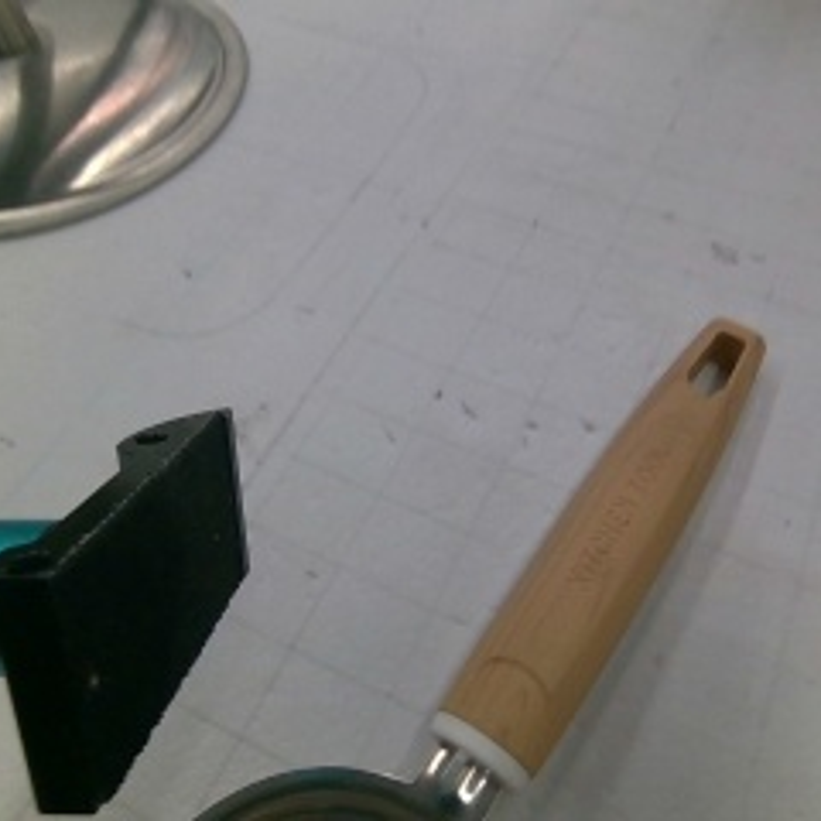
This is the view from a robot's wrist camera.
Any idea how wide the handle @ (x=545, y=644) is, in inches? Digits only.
0.9
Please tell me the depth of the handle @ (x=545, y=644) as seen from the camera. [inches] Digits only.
5.4
